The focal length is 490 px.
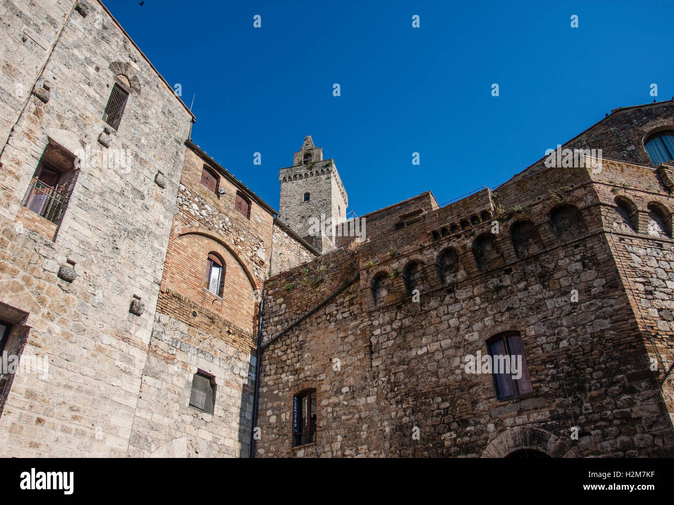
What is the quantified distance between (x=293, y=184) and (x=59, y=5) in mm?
30736

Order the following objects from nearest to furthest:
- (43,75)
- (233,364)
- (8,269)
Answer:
(8,269) → (43,75) → (233,364)

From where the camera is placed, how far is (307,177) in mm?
41126

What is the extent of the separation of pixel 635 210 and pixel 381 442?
22.9 ft

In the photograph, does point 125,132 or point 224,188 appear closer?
point 125,132

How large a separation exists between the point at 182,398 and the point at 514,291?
24.2ft

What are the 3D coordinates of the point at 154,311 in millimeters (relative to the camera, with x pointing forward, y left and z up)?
(10674, 3980, -1286)

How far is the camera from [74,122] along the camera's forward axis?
10159 millimetres

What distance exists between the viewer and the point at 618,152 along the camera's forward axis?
14.3 metres

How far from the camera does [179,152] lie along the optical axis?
13.2 meters

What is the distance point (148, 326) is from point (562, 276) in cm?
849

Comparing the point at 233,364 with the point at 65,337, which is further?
the point at 233,364

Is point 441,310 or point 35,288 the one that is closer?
point 35,288

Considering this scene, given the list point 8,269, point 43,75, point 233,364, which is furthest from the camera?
point 233,364

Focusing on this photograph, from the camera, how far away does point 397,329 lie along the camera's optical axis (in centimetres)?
1119

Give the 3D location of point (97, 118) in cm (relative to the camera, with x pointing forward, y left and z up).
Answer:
(1082, 530, 297)

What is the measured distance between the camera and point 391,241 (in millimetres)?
12288

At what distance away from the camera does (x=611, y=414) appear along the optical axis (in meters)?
7.87

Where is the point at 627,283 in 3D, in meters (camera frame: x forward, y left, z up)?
(8.81, -5.24, -0.56)

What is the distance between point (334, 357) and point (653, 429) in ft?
21.7

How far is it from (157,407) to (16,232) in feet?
13.8

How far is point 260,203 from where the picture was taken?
52.7 ft

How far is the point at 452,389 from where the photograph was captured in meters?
9.72
